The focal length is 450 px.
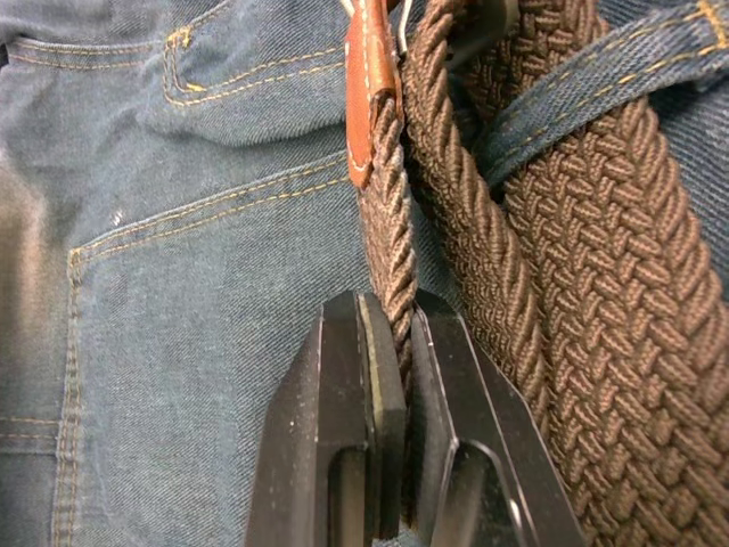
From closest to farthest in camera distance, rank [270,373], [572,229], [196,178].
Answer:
1. [572,229]
2. [270,373]
3. [196,178]

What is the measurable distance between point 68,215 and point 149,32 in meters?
0.09

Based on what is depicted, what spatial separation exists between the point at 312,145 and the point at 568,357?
0.10m

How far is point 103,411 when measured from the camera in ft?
0.60

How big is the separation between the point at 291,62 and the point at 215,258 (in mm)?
68

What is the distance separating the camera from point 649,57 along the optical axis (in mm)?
80

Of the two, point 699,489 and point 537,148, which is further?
point 537,148

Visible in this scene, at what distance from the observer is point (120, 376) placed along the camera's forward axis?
0.587ft

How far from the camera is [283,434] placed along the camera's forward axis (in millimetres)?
62

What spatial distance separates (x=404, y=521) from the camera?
7.3 cm

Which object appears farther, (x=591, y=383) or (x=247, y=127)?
(x=247, y=127)

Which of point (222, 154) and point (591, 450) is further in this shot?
point (222, 154)

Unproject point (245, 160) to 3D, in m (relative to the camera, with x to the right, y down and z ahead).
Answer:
(-0.040, -0.038, 0.155)

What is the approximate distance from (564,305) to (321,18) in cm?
11.2

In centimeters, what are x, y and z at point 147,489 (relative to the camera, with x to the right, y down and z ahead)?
(-7.7, 7.8, 16.2)

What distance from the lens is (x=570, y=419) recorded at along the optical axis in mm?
76

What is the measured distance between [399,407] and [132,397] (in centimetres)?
14.7

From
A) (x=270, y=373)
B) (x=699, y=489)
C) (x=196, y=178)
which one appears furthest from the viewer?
(x=196, y=178)

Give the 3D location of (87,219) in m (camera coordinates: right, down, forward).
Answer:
(-0.125, -0.024, 0.204)

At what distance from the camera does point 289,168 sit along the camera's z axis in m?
0.14

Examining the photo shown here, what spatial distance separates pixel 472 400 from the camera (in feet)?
0.20

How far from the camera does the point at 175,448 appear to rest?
0.16 metres

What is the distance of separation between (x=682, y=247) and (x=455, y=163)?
0.04 meters
